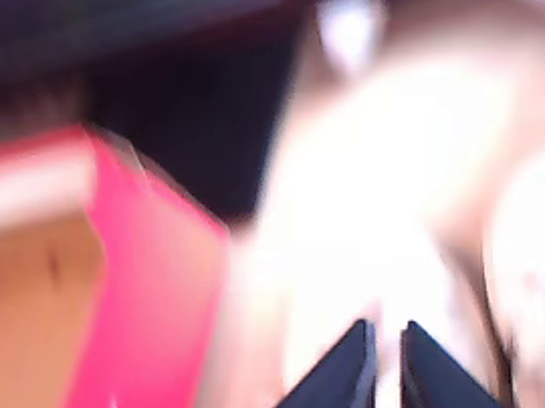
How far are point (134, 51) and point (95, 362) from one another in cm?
15.7

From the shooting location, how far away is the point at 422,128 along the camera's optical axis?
1.621ft

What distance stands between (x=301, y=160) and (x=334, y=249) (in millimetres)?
73

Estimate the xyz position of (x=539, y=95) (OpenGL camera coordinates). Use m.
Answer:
(0.138, 0.056, -0.460)

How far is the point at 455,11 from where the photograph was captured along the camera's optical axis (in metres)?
0.54

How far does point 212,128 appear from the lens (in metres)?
0.58

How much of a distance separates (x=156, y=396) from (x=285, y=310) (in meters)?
0.08

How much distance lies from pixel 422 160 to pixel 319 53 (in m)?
0.14

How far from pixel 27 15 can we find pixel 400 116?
202 millimetres

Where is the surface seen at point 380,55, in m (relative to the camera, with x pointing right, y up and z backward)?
(0.065, 0.090, -0.549)

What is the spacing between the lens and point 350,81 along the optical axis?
1.807 ft

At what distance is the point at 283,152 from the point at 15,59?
6.13 inches

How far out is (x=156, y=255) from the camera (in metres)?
0.45

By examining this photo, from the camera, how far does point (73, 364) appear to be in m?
0.54

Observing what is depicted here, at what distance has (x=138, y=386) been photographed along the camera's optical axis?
42.5 centimetres

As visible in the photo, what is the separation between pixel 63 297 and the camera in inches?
22.66

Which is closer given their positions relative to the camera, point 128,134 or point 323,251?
point 323,251

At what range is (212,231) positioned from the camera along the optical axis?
1.631 ft

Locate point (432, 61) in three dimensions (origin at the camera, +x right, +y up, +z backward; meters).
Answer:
(0.092, 0.082, -0.519)
